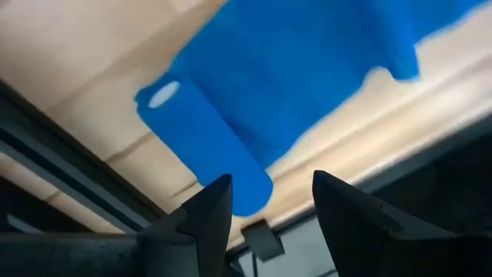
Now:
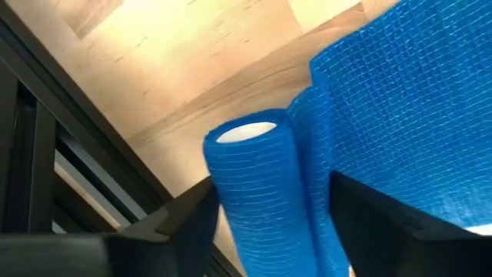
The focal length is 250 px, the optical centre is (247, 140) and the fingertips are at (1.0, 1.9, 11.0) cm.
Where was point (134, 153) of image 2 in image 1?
[56, 123]
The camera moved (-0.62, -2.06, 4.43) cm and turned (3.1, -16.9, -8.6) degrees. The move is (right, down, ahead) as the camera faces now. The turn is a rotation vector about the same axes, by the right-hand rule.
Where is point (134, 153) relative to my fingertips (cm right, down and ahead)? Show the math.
In image 1: (56, 123)
Lens distortion: small
Without the rotation = (56, 123) rotated by (-3.1, 16.9, 8.6) degrees = (157, 119)
Disparity in y = 119 - 153 = -34 px
Pixels from centre = 119 - 140 = -21 px
Depth = (focal length * move down - pixels from centre * move ahead) / disparity = (250 * (-2.06) - (-21) * 4.43) / (-34) = (-515 - (-93.03)) / (-34) = -421.97 / (-34) = 12.4 cm
Right of the camera = (x - centre x) * depth / focal length = (134 - 247) * 12.4 / 250 = -5.6 cm
Down from the camera = (y - centre y) * depth / focal length = (153 - 140) * 12.4 / 250 = 0.6 cm
From the fingertips = (right, down, depth) - fingertips = (-5.6, 0.6, 12.4) - (1.0, 1.9, 11.0) = (-6.6, -1.3, 1.4) cm
Would closing now pinch that exact spot? no
